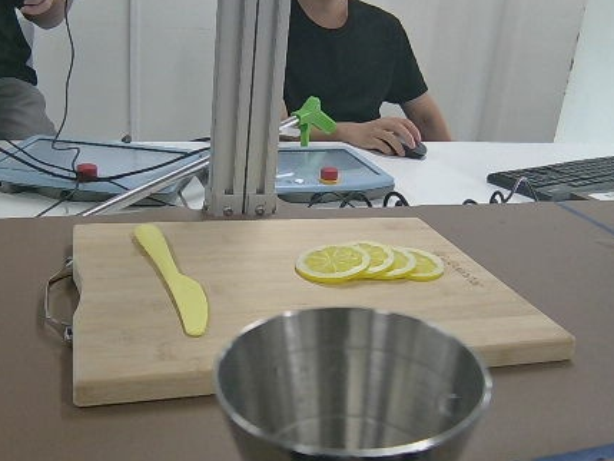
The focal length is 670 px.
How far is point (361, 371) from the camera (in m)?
0.172
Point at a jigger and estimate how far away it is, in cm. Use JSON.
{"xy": [352, 405], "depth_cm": 17.3}
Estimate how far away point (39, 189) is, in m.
0.954
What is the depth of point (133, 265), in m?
0.497
